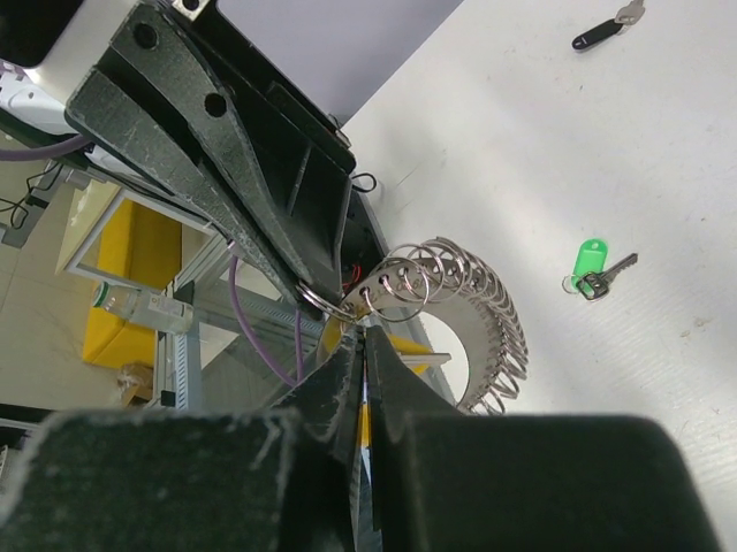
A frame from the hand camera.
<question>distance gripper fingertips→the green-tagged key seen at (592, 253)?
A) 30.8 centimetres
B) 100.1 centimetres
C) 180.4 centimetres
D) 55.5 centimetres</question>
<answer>A) 30.8 centimetres</answer>
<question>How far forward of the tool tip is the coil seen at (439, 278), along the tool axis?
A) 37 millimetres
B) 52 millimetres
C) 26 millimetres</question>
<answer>C) 26 millimetres</answer>
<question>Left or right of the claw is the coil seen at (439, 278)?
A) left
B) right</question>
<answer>B) right</answer>
